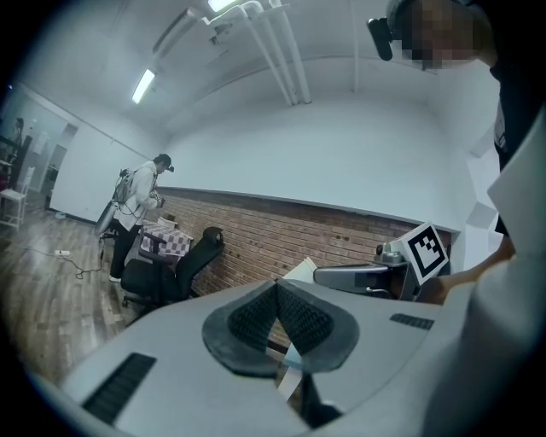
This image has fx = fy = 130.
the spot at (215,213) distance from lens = 157cm.
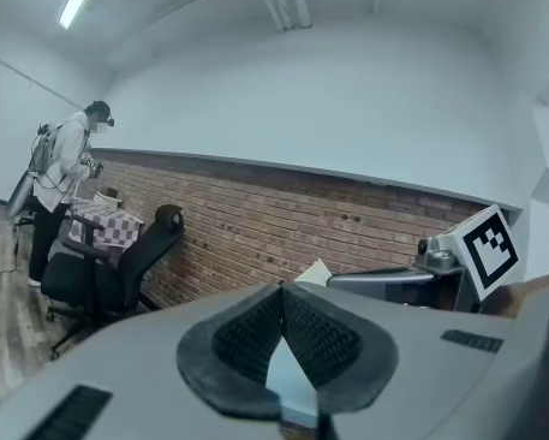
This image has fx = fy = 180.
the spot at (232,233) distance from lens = 125cm.
